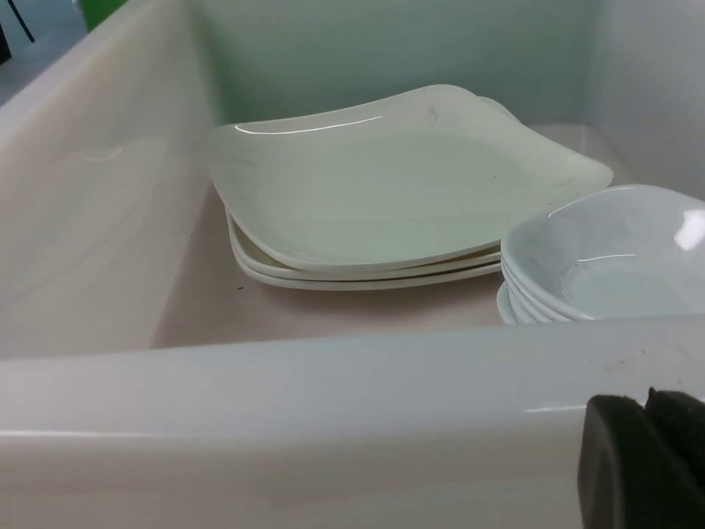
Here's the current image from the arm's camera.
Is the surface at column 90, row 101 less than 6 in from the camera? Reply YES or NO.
NO.
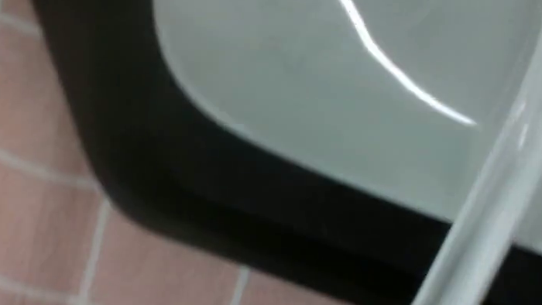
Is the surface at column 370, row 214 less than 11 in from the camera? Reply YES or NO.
YES.
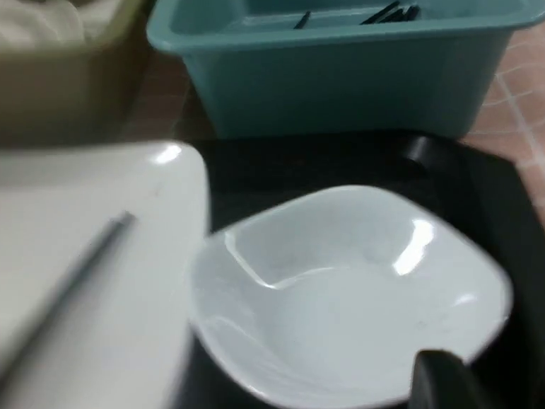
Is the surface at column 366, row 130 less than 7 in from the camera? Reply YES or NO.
NO.
